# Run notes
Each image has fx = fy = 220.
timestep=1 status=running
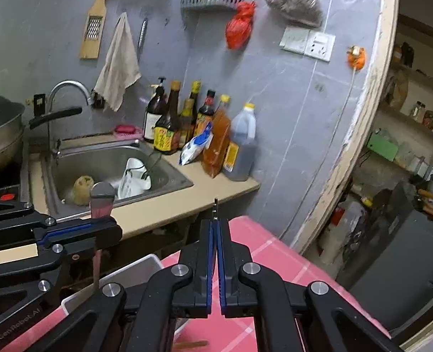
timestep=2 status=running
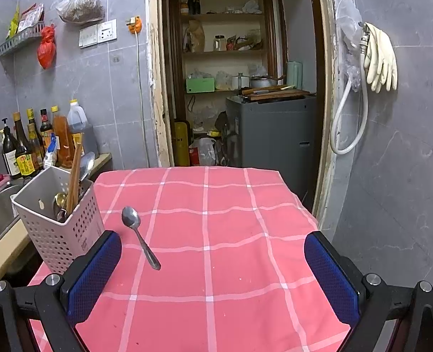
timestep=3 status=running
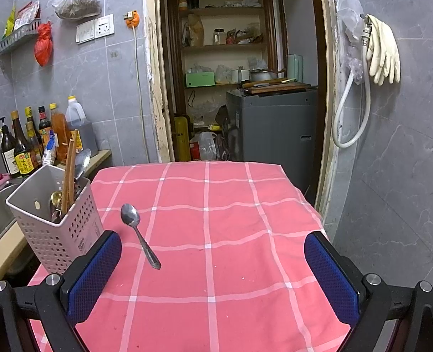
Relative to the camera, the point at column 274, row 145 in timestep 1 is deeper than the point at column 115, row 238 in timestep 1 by 56.3 cm.
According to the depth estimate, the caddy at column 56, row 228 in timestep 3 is 18.4 cm from the camera.
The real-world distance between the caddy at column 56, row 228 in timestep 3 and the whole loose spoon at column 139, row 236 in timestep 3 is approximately 18.6 cm.
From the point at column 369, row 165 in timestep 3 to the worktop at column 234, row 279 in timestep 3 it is 76.9 cm.
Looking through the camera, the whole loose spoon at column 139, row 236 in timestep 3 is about 36.0 cm away.
